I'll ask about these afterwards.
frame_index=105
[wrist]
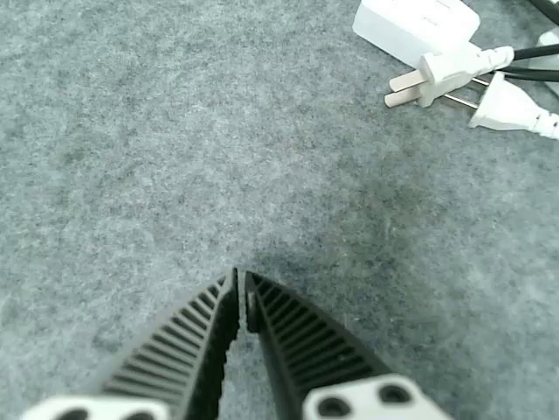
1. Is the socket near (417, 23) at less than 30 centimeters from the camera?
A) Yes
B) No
A
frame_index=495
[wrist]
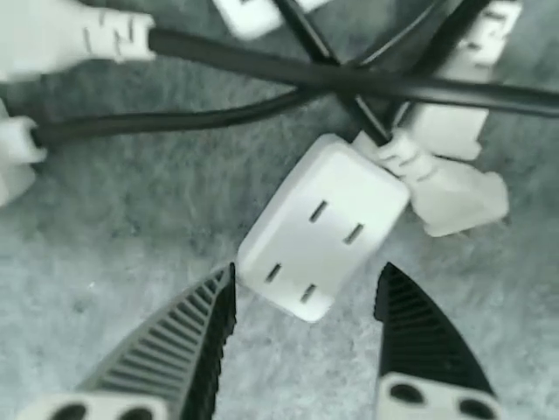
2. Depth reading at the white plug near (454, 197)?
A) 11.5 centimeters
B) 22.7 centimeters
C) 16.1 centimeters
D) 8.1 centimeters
A
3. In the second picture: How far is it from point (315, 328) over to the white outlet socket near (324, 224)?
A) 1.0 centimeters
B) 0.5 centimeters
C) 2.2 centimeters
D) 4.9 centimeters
D
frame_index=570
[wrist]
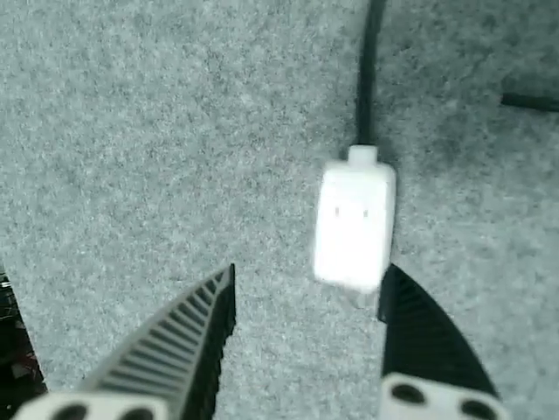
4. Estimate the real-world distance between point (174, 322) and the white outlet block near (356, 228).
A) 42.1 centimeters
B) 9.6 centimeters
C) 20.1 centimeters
B
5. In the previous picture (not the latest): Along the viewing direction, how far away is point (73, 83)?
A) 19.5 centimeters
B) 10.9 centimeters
B
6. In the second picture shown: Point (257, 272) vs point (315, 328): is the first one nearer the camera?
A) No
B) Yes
B
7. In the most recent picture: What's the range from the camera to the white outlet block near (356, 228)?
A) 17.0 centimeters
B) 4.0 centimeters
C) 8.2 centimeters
A
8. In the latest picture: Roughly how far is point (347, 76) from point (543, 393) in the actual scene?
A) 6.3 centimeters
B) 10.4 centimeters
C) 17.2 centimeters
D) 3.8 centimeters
C
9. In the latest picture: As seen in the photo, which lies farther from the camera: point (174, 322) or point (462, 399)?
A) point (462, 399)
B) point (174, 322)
B
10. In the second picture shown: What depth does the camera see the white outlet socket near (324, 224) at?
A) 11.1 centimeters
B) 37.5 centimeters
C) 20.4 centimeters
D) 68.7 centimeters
A
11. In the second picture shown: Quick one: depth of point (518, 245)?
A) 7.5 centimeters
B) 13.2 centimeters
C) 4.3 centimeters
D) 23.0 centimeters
B
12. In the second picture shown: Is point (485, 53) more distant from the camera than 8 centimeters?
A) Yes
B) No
A
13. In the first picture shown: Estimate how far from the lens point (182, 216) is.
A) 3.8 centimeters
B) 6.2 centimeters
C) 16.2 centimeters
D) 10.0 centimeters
C
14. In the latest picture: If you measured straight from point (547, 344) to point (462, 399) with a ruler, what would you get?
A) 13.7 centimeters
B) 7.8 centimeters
A
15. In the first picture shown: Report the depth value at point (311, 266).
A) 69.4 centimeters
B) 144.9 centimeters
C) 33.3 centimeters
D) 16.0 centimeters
D
